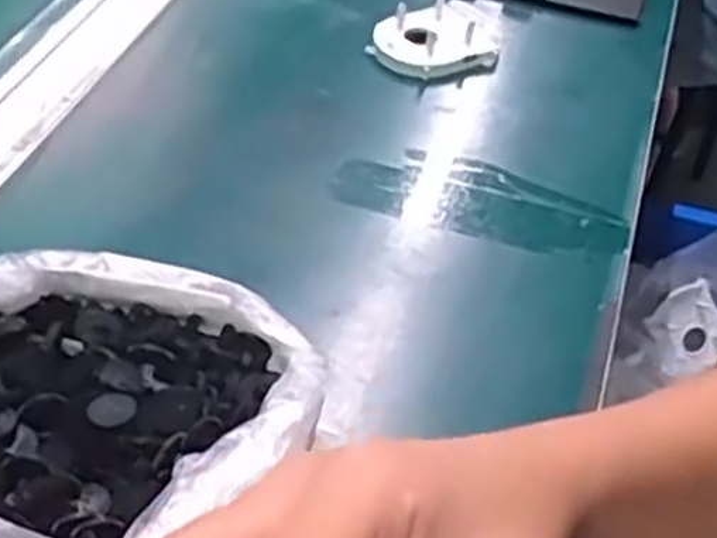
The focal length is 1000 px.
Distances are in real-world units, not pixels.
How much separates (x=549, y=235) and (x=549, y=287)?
3.7 cm

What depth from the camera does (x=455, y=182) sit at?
603 millimetres

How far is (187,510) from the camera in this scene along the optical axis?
360 millimetres

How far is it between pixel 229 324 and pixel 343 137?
0.213 metres

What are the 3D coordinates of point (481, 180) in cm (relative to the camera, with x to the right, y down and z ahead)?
(7.4, -5.3, 60.7)

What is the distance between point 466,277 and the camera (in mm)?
552

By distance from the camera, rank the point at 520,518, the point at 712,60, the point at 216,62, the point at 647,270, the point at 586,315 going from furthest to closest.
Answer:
the point at 712,60
the point at 647,270
the point at 216,62
the point at 586,315
the point at 520,518

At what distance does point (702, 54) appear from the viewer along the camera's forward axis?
113.4 centimetres

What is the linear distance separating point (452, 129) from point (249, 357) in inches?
10.20

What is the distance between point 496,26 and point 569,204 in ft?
0.610

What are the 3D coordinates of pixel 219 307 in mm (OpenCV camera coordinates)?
(-62, 17, 449)

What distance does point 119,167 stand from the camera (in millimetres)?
581

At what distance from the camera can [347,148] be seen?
0.625 metres

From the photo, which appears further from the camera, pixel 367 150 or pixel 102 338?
pixel 367 150

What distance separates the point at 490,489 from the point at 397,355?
0.913ft

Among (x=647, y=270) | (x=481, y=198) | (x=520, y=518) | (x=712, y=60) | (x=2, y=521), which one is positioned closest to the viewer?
(x=520, y=518)

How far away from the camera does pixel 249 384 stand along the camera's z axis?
0.442 meters

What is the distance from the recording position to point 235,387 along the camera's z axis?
437 mm

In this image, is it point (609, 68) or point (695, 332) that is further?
point (695, 332)

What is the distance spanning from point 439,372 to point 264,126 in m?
0.207

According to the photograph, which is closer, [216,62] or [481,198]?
[481,198]

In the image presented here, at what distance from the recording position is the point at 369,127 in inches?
25.21

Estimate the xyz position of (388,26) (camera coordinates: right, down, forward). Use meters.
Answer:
(0.020, -0.164, 0.695)
